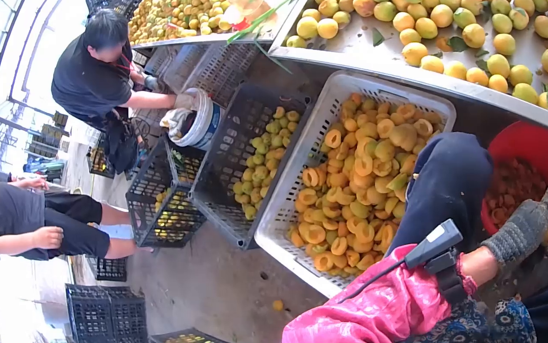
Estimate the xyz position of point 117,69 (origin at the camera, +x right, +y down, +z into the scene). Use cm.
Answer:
(-70.9, -43.0, 96.0)

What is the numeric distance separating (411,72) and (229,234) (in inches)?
25.06

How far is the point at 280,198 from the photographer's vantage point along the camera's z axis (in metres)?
0.728

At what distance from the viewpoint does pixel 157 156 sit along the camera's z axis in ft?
4.728

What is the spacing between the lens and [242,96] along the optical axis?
90.6 cm

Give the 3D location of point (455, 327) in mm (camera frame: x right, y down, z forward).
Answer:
(252, 235, 268)

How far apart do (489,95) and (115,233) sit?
2023 millimetres

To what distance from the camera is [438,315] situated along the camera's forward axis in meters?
0.223

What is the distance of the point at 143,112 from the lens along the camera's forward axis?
67.30 inches

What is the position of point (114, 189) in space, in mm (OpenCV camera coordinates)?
(-1727, 206, 2481)

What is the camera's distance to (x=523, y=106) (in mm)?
254

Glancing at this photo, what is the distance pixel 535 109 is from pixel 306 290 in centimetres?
86.5

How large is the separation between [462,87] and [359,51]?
0.244 metres

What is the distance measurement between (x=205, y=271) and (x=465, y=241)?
47.37 inches

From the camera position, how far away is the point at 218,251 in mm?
1182

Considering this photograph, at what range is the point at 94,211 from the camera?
1.301 m

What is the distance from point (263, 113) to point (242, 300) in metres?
0.778

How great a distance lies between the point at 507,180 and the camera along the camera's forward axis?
1.626ft
